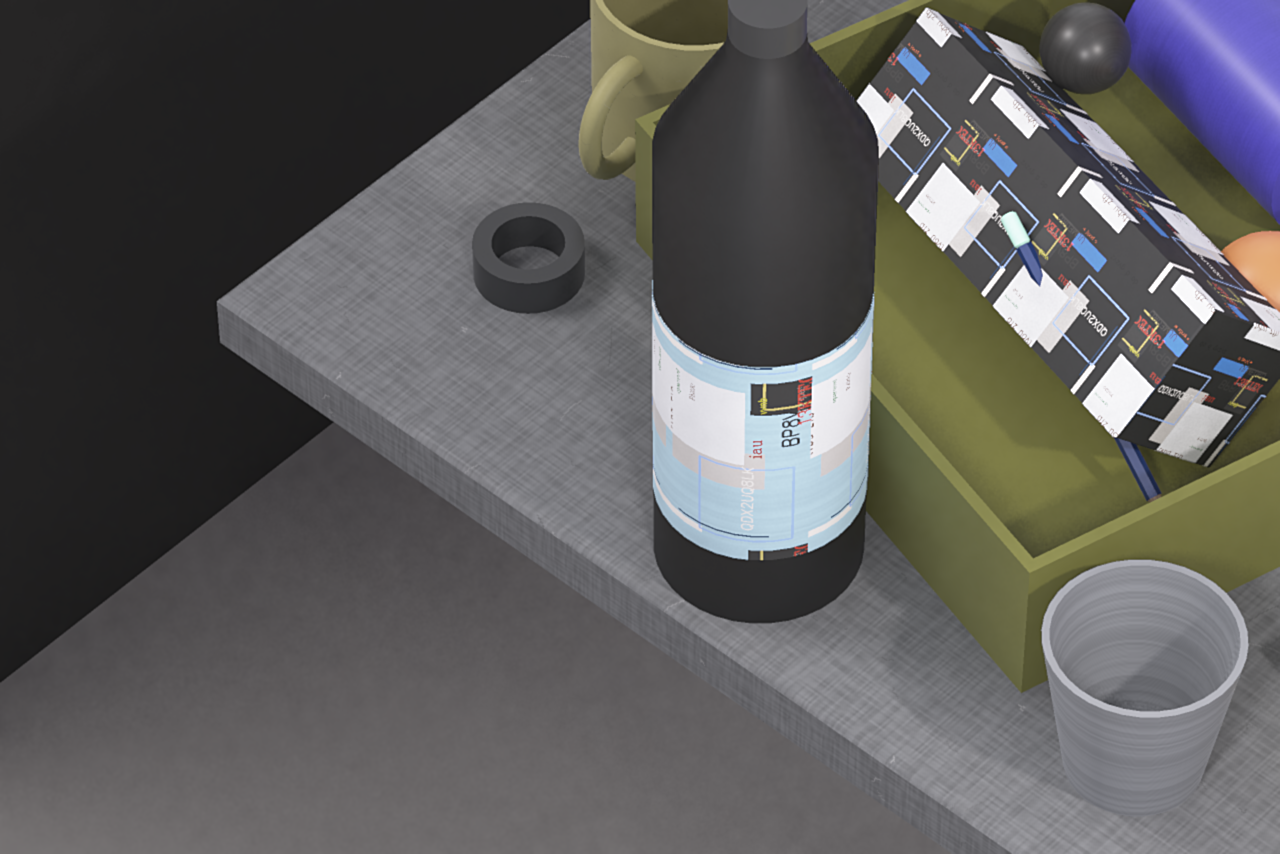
* **breadth of the roll of tape:** 0.05 m
* **sensor-to-box distance:** 2.41 m
* **the cup at (1140, 681) width across:** 0.07 m
* **dist the cup at (1140, 681) to the box at (1090, 232):** 0.19 m
* **true distance the roll of tape at (528, 282) to the bottle at (762, 324):** 0.26 m
